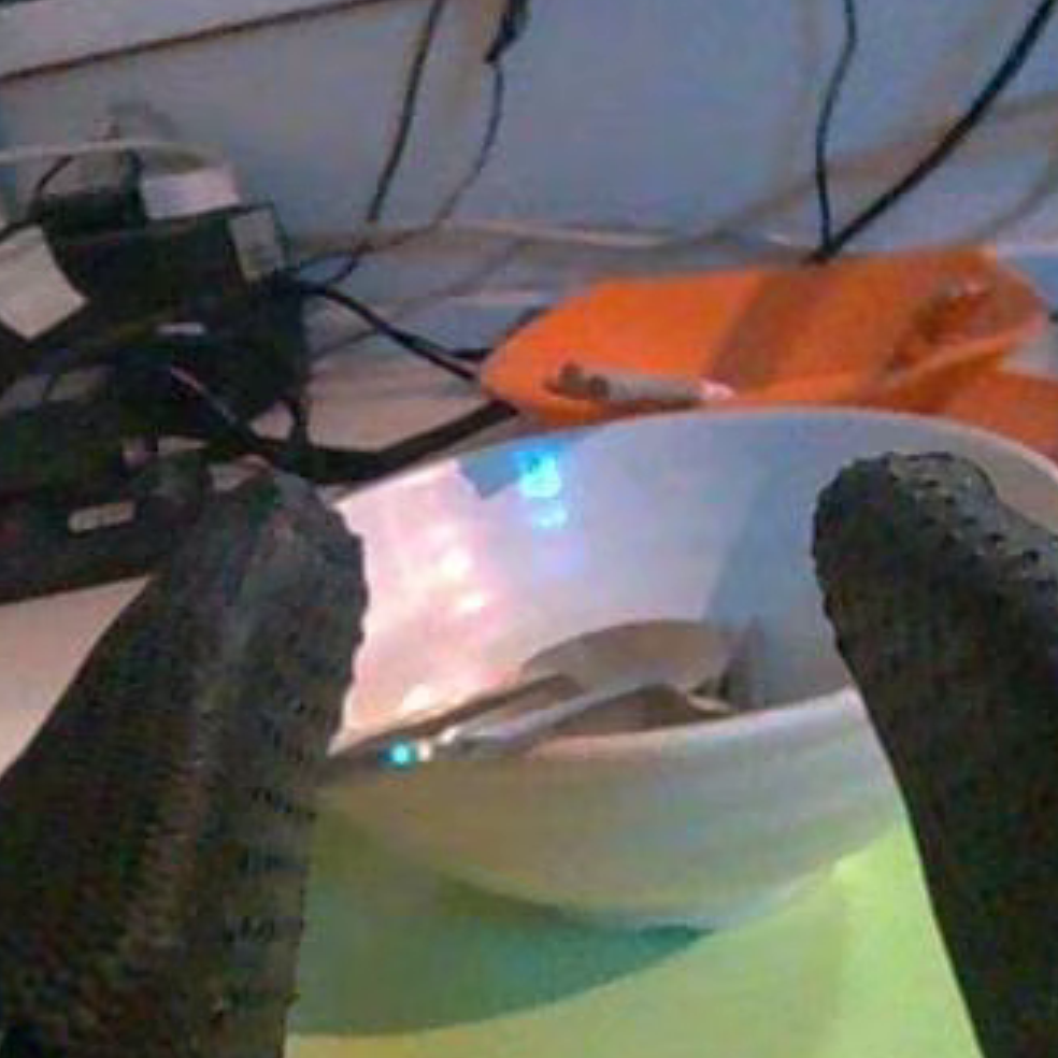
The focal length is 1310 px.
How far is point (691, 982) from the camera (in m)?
0.211
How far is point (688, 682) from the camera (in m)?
0.259
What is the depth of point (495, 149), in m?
0.656
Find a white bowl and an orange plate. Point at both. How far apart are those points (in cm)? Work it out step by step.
White bowl: at (520, 546), depth ~ 29.2 cm
Orange plate: at (891, 330), depth ~ 47.3 cm
Difference across the image ~ 15.3 cm
Depth difference = 47.3 - 29.2 = 18.1 cm
Straight-line distance = sqrt(difference across the image**2 + depth difference**2) = sqrt(15.3**2 + 18.1**2) = 23.7 cm
